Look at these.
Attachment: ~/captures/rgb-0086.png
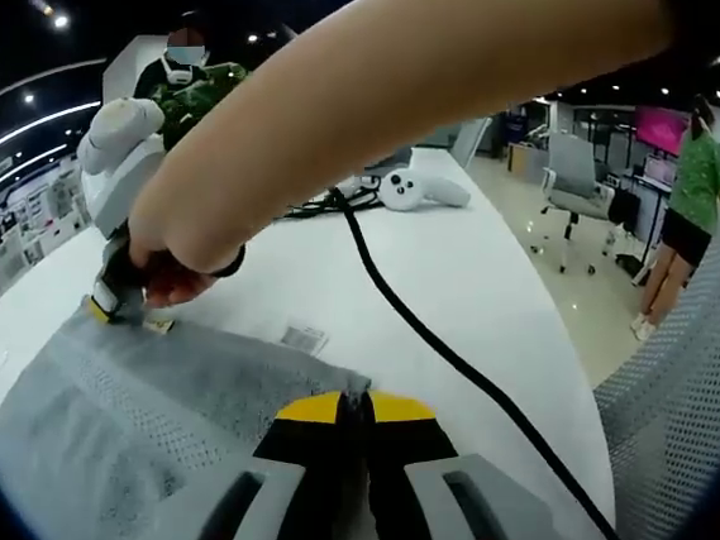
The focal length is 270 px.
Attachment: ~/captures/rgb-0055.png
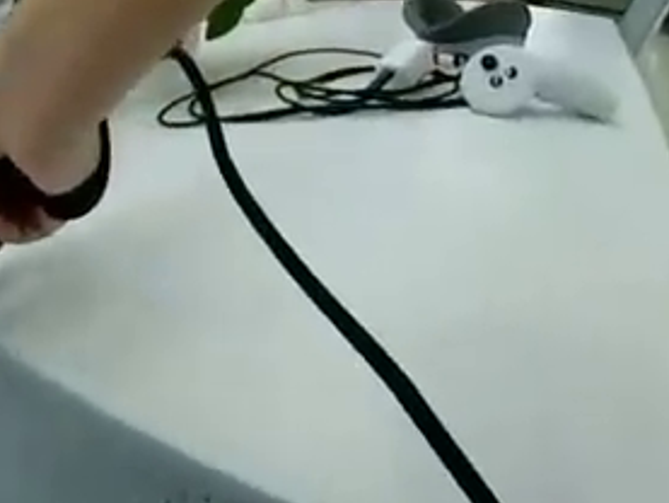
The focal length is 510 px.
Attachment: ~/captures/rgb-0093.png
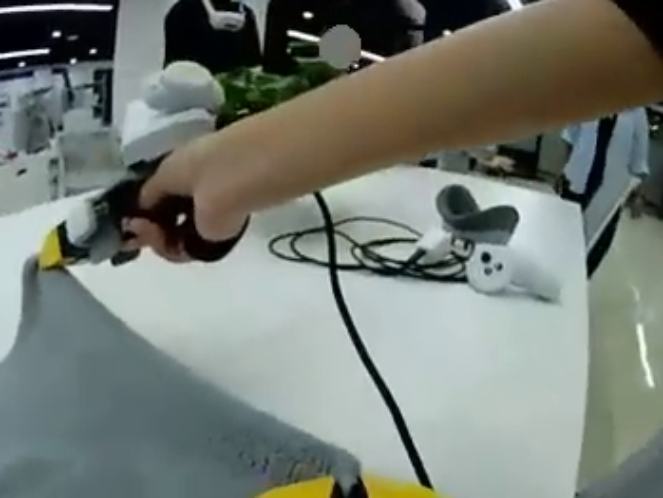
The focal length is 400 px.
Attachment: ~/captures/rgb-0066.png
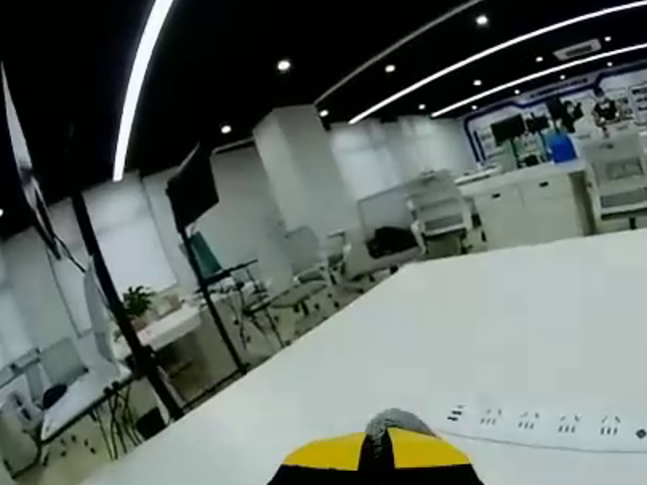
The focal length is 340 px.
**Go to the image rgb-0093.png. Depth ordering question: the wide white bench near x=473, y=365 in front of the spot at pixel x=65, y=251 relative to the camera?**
no

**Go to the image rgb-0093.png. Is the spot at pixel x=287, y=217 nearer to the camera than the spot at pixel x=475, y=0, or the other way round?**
spot at pixel x=287, y=217

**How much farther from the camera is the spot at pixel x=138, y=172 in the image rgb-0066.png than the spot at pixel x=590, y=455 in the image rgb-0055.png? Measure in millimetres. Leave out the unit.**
4361

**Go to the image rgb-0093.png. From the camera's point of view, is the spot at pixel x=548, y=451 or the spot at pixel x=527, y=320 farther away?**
spot at pixel x=527, y=320

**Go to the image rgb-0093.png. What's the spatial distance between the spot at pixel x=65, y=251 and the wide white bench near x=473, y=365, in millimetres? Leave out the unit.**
364

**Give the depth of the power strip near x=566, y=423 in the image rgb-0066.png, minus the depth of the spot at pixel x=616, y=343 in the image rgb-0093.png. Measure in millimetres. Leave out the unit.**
-1688

